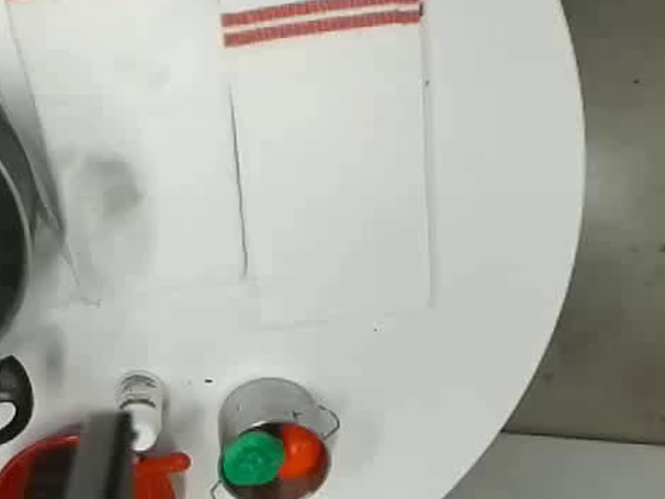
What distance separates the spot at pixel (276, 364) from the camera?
~87.6 cm.
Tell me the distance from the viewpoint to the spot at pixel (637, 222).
~163.2 cm.
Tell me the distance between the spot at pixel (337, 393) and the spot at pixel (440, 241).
~16.2 cm.
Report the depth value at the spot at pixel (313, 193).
~81.1 cm.
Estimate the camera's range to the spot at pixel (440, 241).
~84.3 cm.
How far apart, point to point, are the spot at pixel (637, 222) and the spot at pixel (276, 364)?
~91.9 cm.
